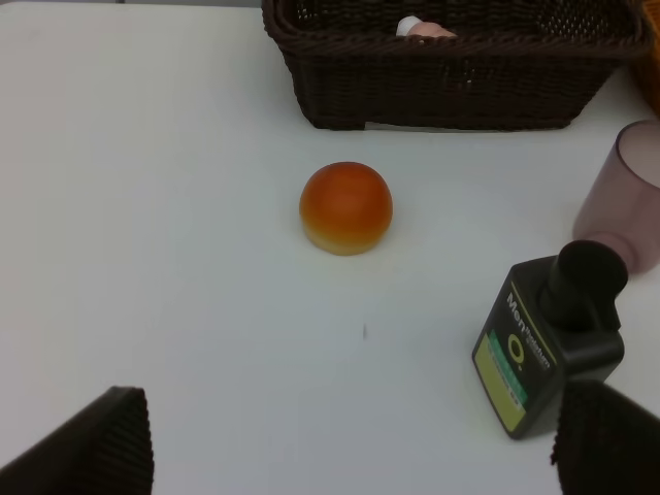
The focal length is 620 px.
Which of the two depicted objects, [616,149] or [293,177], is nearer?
[616,149]

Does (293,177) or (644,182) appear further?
(293,177)

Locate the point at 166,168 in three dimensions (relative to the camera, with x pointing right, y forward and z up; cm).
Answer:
(-13.4, 49.7, 6.5)

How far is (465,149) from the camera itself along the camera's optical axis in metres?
0.524

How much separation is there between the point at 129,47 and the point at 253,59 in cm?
11.5

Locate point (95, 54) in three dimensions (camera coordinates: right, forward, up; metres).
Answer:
(-0.220, 0.579, 0.180)

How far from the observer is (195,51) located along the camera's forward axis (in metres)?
0.589

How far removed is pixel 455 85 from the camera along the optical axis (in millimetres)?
472

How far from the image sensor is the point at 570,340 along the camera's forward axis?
0.301 metres

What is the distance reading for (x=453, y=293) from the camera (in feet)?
1.435

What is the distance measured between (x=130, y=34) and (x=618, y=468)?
60.8 cm

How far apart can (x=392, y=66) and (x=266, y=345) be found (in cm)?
21.8

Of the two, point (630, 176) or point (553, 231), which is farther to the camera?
point (553, 231)

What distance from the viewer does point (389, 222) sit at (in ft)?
1.461

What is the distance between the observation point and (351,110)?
19.81 inches

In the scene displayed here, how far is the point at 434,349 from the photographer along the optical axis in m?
0.410

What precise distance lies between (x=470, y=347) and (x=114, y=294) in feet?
0.788

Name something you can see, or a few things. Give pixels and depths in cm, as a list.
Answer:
- dark brown basket (340,87): 47.6 cm
- dark grey pump dispenser (551,354): 30.8 cm
- mauve cup (623,197): 39.2 cm
- orange-red bun (345,206): 42.1 cm
